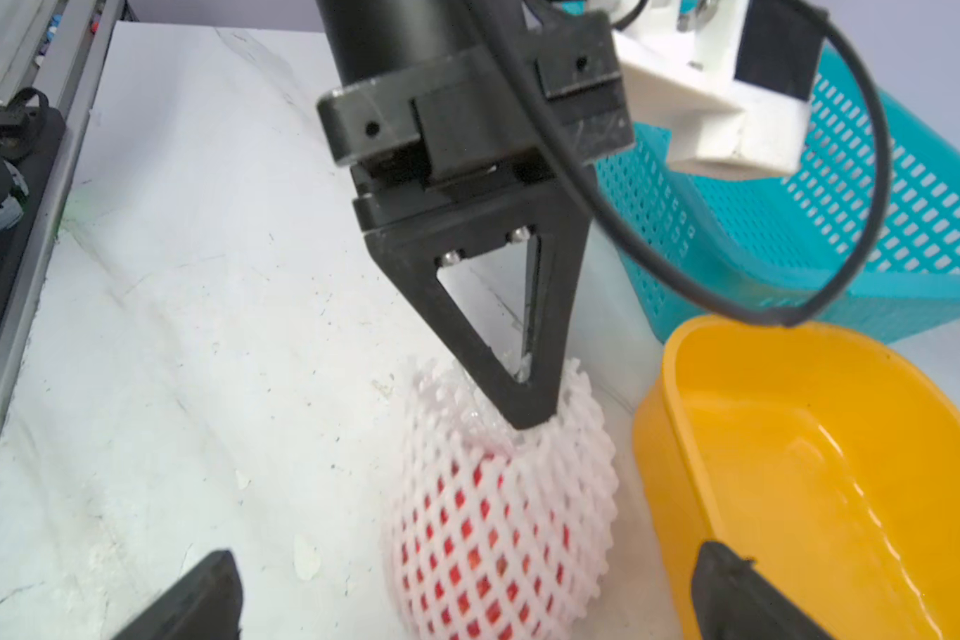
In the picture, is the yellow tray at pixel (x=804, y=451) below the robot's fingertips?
No.
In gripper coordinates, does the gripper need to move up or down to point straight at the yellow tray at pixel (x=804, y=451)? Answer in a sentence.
The gripper should go down.
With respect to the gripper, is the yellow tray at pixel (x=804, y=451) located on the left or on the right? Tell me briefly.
Going by the photo, right.
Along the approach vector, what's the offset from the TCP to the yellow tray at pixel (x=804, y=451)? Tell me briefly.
Roughly 15.7 centimeters.
